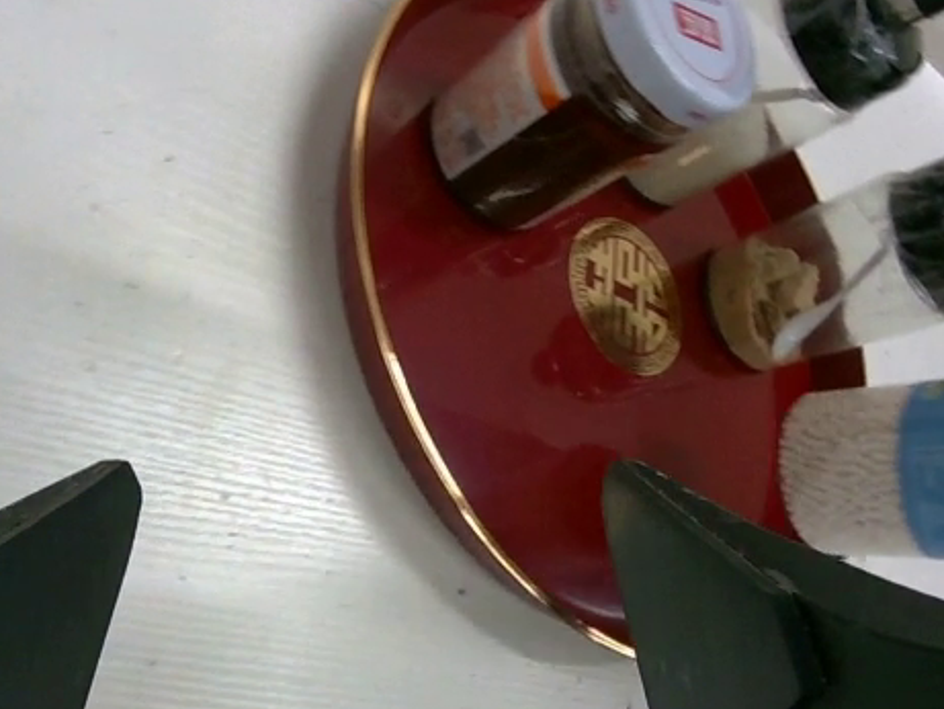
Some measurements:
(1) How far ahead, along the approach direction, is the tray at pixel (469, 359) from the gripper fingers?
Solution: 10.6 centimeters
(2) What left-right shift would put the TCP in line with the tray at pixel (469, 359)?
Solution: right 3.2 centimeters
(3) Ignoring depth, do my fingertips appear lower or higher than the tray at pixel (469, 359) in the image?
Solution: lower
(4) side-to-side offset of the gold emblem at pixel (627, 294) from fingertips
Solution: right 10.5 centimeters
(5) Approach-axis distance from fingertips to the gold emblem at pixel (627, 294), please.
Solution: 16.6 centimeters
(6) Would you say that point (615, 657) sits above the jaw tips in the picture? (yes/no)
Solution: no
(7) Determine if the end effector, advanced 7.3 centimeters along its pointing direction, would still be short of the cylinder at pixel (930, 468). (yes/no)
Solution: no
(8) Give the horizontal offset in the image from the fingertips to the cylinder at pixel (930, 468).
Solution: right 16.4 centimeters
